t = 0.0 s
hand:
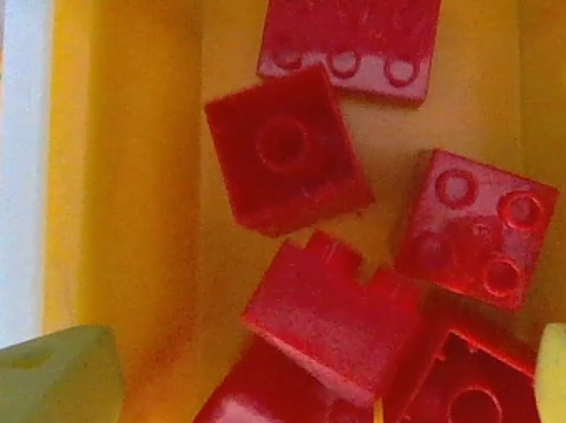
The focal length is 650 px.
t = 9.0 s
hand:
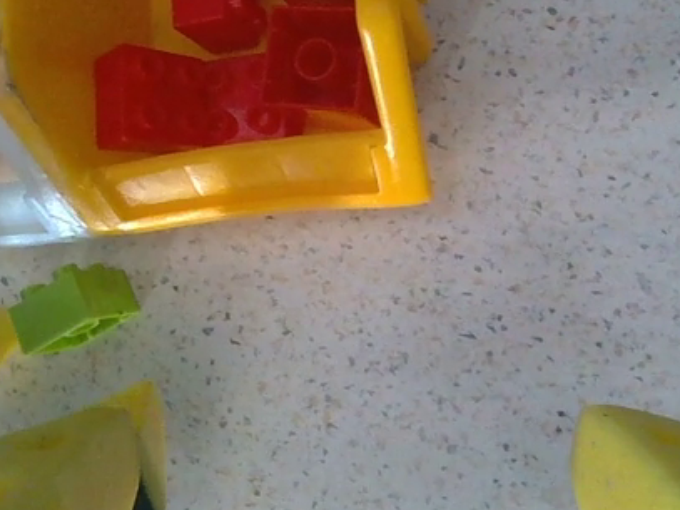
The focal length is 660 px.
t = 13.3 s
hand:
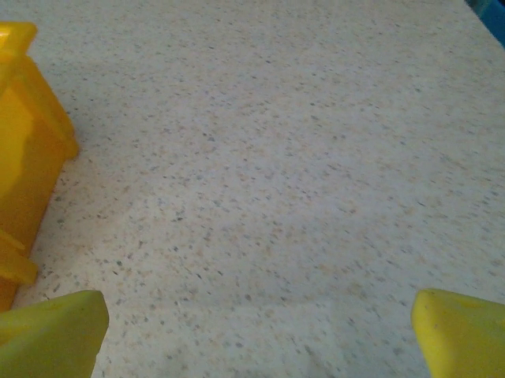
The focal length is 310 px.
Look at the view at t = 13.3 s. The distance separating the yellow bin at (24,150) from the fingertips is 0.160 m.
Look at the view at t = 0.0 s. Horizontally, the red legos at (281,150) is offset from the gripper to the left.
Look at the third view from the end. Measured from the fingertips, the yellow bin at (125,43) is 0.082 m away.
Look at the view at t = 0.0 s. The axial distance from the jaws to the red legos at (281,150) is 0.070 m.
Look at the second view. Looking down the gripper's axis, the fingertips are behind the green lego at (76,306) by 0.120 m.
